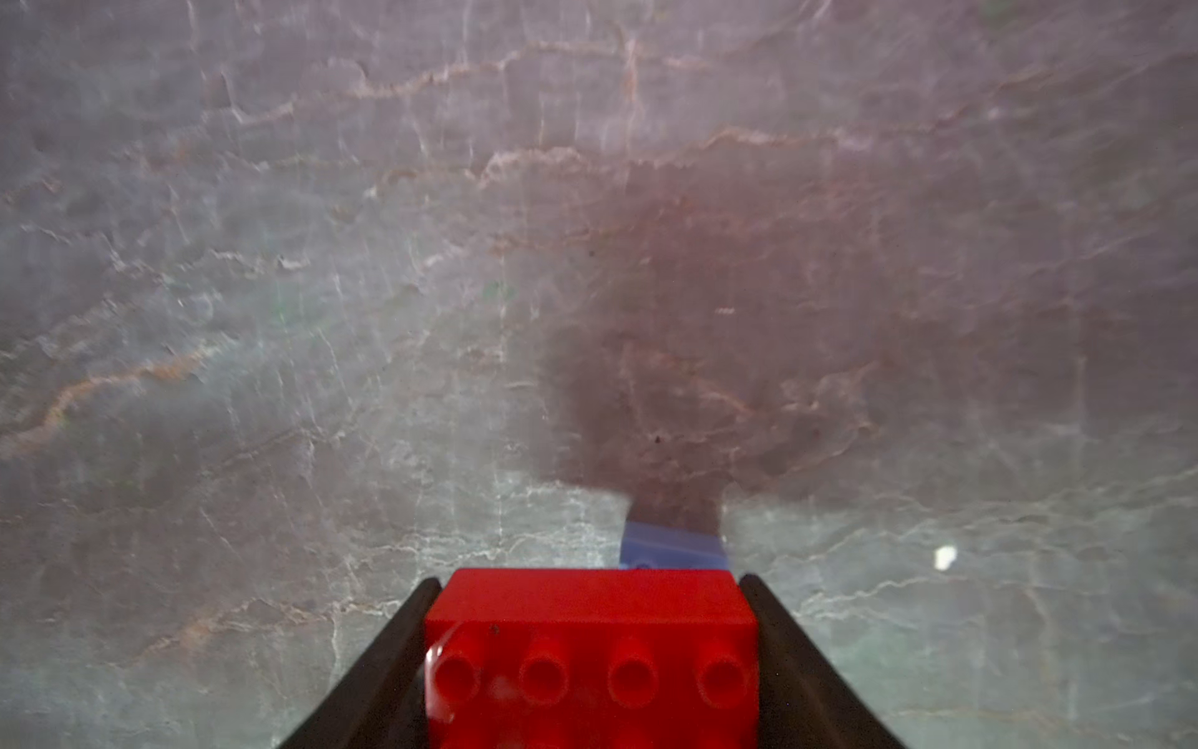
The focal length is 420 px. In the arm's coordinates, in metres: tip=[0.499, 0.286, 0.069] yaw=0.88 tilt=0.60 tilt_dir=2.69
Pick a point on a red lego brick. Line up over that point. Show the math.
Red lego brick: pixel (571, 659)
Spot straight below the gripper: (594, 606)
Gap right in the picture ≈ 0.000 m
Gap up in the picture ≈ 0.001 m
Picture right, in the arm's axes = (cos(yaw), sin(yaw)) = (cos(0.88), sin(0.88)) = (0.637, 0.771)
Picture up, in the arm's axes = (-sin(yaw), cos(yaw)) = (-0.771, 0.637)
Move = gap right · picture right + gap up · picture up = 0.000 · (0.637, 0.771) + 0.001 · (-0.771, 0.637) = (-0.001, 0.001) m
Target = tip + move = (0.499, 0.286) + (-0.001, 0.001) = (0.498, 0.287) m
Length of the move = √((-0.001)² + 0.001²) = 0.001 m
Lined up already (within 0.02 m)? 0.001 < 0.02, so yes
